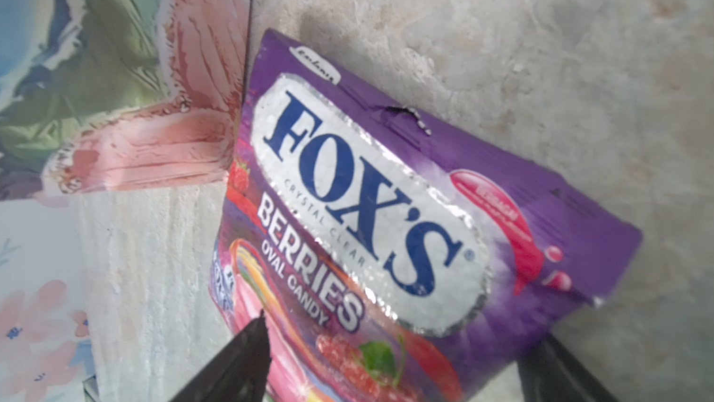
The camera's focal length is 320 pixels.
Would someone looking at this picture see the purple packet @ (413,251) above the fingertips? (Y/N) Y
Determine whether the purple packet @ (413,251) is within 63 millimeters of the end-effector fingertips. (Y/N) Y
